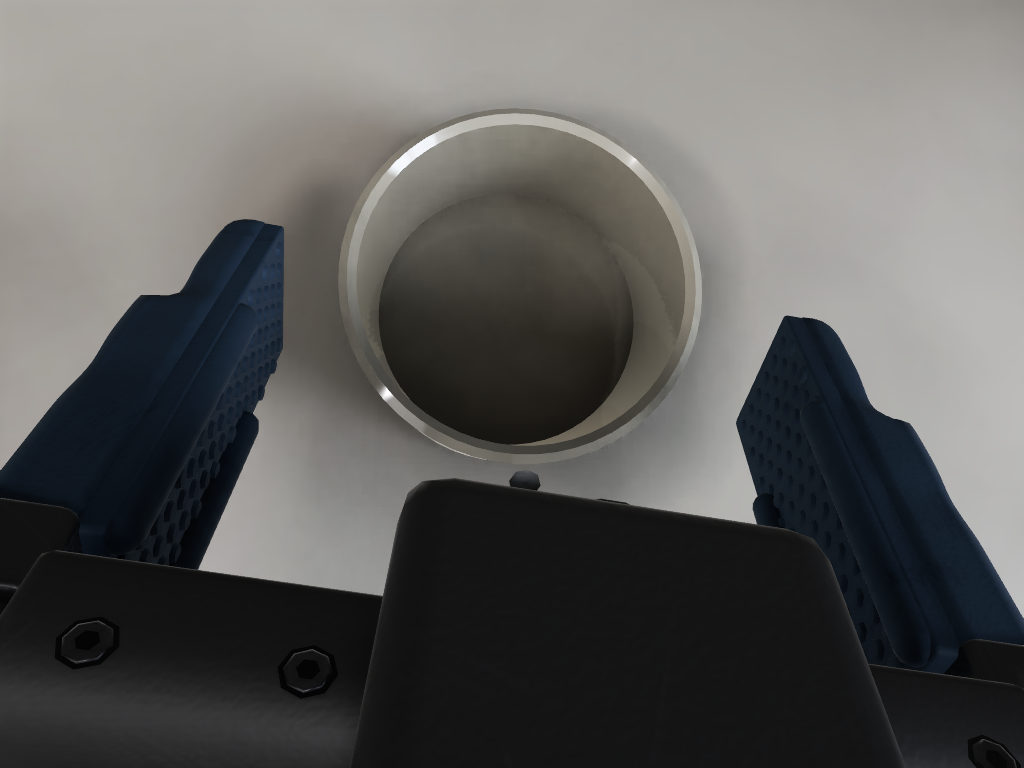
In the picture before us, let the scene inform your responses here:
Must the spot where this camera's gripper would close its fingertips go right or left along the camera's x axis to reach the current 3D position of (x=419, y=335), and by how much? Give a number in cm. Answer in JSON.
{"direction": "left", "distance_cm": 2.8}

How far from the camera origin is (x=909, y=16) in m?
0.26

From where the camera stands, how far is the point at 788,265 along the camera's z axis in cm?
23.9

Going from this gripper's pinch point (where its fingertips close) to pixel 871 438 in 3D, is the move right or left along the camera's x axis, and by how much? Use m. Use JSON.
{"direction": "right", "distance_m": 0.053}

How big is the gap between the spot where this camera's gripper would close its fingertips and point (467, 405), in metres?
0.06

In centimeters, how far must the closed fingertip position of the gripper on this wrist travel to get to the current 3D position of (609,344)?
6.7

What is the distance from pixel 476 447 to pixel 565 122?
0.261 feet

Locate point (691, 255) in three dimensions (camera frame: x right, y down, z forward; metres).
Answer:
(0.042, -0.030, 0.187)

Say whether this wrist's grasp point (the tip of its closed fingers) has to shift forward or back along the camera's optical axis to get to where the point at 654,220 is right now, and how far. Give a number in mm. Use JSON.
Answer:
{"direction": "forward", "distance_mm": 38}

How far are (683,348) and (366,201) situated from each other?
8.0cm

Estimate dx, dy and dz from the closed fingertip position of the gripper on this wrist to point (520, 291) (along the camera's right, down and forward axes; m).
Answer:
(-0.001, -0.015, 0.062)

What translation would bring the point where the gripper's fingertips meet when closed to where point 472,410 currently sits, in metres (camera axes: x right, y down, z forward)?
(-0.014, 0.018, 0.056)

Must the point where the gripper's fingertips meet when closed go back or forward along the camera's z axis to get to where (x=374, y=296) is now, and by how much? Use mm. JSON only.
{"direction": "forward", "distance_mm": 49}

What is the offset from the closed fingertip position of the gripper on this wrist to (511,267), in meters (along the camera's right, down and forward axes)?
(-0.003, -0.022, 0.063)

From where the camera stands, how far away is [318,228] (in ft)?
0.74

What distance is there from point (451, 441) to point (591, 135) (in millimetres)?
80

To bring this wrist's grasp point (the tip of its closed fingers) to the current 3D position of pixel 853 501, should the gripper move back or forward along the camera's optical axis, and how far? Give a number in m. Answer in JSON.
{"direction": "back", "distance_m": 0.044}

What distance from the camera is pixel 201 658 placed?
0.215 feet

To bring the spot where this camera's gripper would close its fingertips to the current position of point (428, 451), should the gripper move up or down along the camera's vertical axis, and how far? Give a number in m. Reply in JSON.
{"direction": "down", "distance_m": 0.029}

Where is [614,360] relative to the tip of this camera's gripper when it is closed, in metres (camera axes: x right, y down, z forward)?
(0.025, 0.004, 0.062)
